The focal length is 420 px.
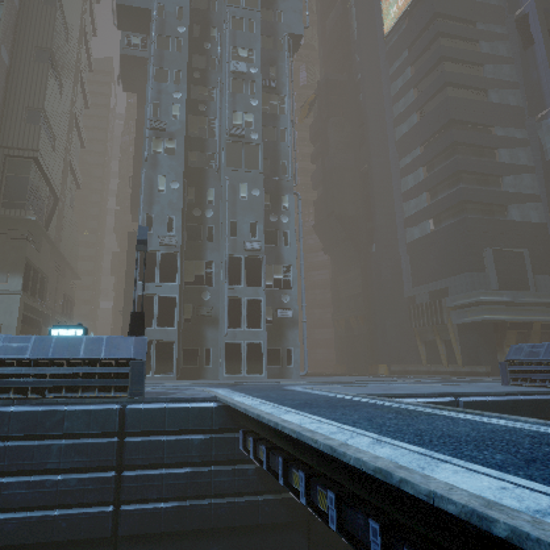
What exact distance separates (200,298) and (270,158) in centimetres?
1282

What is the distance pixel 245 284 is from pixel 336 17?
155ft

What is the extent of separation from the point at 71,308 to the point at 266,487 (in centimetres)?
4647

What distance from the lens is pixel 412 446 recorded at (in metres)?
5.87

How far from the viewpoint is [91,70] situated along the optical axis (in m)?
56.3

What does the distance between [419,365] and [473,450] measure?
39.7 m

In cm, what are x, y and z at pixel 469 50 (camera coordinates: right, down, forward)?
(1899, -2226, 4215)

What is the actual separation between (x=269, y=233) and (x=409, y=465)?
28.4 metres

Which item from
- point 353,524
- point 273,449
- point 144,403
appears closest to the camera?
point 353,524

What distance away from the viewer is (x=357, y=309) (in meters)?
46.5

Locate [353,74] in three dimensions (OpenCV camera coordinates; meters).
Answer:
(9.60, -25.16, 52.25)

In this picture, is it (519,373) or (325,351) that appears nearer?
(519,373)

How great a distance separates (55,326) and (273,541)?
10.2 meters

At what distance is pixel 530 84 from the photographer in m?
42.6

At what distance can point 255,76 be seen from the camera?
3336 cm

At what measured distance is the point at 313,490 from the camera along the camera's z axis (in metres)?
8.00

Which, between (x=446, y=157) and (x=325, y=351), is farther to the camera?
(x=325, y=351)

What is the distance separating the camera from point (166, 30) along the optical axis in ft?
104

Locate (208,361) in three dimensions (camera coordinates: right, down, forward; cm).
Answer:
(-475, 595, 2948)

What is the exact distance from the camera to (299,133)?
7631 cm

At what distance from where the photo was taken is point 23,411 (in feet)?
39.8

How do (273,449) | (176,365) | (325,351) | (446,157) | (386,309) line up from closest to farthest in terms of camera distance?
(273,449), (176,365), (446,157), (386,309), (325,351)

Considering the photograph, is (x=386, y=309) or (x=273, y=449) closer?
(x=273, y=449)
